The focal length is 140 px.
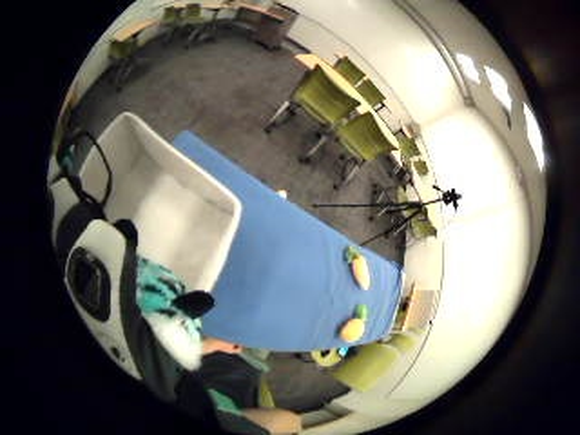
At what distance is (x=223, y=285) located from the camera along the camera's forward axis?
0.28 metres

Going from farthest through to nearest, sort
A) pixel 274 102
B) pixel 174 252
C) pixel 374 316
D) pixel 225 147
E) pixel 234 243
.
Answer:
pixel 274 102
pixel 225 147
pixel 374 316
pixel 234 243
pixel 174 252

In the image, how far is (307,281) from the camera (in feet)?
1.37

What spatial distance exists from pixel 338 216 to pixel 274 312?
1.53 metres

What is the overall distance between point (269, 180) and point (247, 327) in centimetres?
119.5

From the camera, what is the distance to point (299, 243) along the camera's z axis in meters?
0.43

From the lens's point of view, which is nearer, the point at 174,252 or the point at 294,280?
the point at 174,252

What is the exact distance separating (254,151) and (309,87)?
796 millimetres

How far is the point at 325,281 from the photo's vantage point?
45.9cm

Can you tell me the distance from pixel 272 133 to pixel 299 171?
0.57 metres

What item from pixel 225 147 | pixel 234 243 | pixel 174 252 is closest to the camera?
pixel 174 252

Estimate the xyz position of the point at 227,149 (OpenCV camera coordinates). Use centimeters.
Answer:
(-63.5, -56.8, 114.9)

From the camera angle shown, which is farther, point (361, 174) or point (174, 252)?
point (361, 174)

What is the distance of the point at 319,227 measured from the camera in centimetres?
49.7

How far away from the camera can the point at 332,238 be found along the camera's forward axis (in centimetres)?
52.2

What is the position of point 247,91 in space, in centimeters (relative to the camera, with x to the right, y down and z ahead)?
(-67.9, -170.4, 150.2)

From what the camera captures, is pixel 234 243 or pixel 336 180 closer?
pixel 234 243

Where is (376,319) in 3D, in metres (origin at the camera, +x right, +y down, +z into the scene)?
(0.509, 0.692, 0.610)

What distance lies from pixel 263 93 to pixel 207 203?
227.5cm

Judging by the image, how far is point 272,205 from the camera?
1.353ft

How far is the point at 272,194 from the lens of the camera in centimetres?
42.2

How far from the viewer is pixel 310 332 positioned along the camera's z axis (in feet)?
1.24

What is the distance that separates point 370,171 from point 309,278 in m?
2.81
